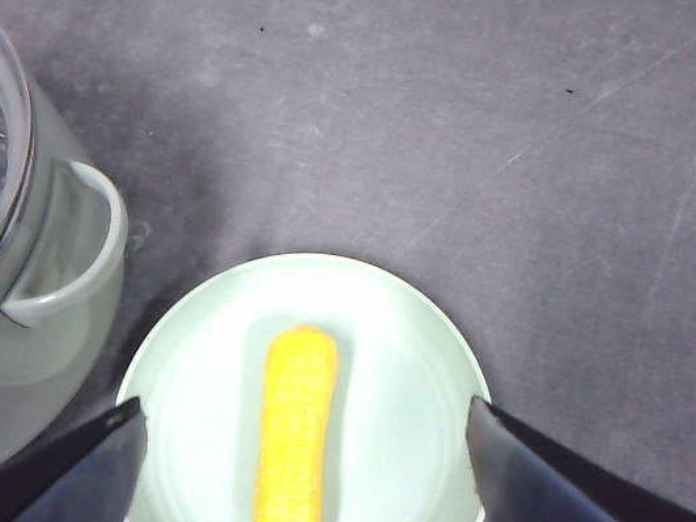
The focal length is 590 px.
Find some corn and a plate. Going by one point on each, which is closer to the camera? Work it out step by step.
Corn: pixel (295, 449), depth ≈ 29.3 cm
Plate: pixel (415, 365), depth ≈ 34.1 cm
Compare the depths: 29.3 < 34.1
Answer: corn
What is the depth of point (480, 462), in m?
0.122
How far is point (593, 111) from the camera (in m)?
0.412
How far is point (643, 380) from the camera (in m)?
0.341
